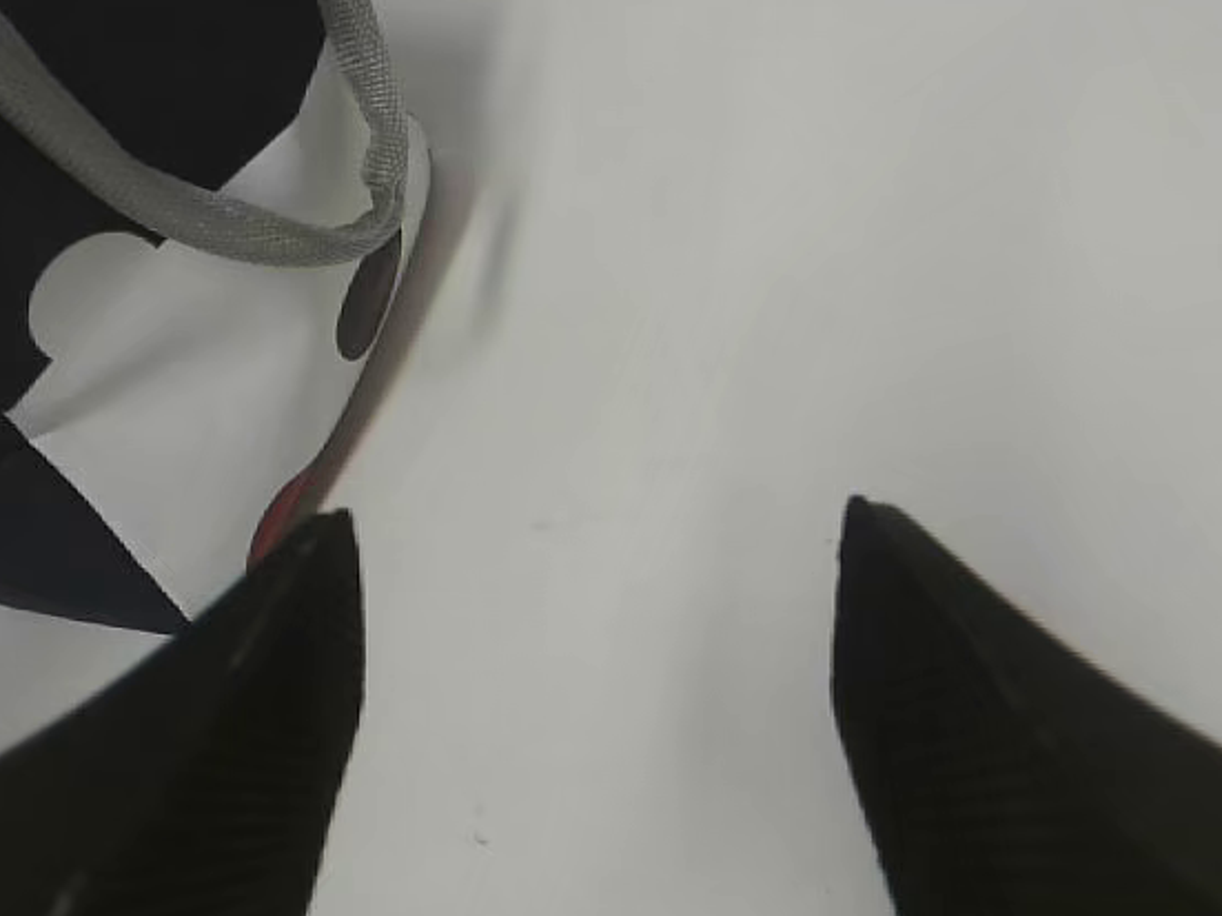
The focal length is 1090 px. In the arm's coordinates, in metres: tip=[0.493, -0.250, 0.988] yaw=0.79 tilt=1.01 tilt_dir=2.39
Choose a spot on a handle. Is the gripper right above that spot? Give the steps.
Handle: pixel (227, 231)
Going straight down, the gripper lands at: (627, 881)
Error right in the image ≈ -0.105 m
Error up in the image ≈ 0.155 m
Image right, in the arm's axes = (cos(yaw), sin(yaw)) = (cos(0.79), sin(0.79)) = (0.704, 0.710)
Image up, in the arm's axes = (-sin(yaw), cos(yaw)) = (-0.710, 0.704)
Move = error right · image right + error up · image up = -0.105 · (0.704, 0.710) + 0.155 · (-0.710, 0.704) = (-0.184, 0.035) m
New position = tip + move = (0.493, -0.250) + (-0.184, 0.035) = (0.309, -0.215) m
Distance to move = √((-0.184)² + 0.035²) = 0.187 m
Lined up (within 0.02 m)? 0.187 ≥ 0.02, so no
